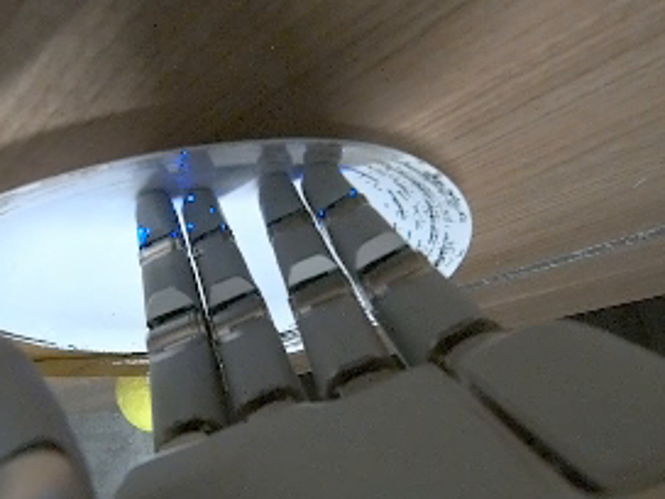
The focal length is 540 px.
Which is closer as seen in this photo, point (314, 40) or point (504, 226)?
point (314, 40)

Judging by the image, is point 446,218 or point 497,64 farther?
point 446,218

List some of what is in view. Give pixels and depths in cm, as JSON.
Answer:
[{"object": "plate", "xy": [50, 270], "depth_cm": 17.6}]

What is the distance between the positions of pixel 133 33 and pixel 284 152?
49 mm

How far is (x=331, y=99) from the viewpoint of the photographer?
0.460 ft

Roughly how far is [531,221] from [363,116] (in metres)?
0.120

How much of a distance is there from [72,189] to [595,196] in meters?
0.188

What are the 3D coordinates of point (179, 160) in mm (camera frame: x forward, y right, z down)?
(132, -39, -21)

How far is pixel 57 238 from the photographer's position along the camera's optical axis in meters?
0.158

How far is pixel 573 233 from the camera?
0.266 meters

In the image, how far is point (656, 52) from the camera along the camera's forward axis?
0.153 metres

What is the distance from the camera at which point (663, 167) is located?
21.7 cm

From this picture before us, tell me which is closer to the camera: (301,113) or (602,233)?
(301,113)

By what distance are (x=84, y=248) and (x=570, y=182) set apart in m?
0.168

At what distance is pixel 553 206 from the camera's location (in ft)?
0.767

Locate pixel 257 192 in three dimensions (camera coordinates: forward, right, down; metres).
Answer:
(0.156, -0.022, -0.015)

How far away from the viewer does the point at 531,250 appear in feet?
0.920

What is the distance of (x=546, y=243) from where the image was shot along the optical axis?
27.3cm
